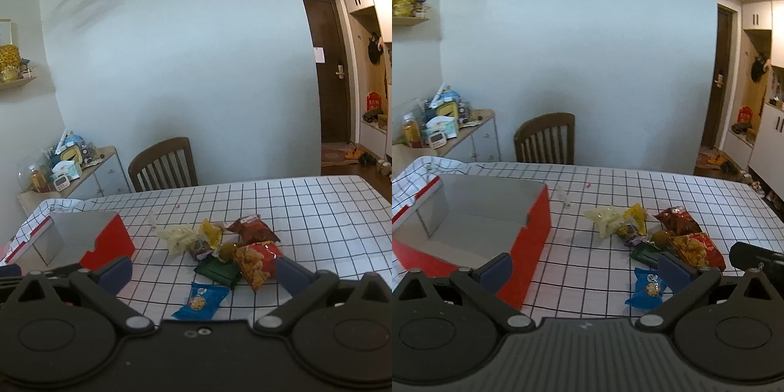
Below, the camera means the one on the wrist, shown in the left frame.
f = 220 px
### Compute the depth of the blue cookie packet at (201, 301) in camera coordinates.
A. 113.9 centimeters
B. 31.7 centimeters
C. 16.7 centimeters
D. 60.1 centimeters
B

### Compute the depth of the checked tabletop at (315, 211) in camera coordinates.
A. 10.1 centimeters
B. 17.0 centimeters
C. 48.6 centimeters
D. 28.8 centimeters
C

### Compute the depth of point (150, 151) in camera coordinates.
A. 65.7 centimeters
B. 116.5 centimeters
B

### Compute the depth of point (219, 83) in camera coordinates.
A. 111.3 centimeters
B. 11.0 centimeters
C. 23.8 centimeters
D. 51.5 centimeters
A

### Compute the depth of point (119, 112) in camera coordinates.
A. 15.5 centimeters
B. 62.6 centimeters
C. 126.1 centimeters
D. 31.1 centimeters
C

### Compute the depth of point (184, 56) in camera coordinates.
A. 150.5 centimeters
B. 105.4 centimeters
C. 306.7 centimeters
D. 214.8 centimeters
B

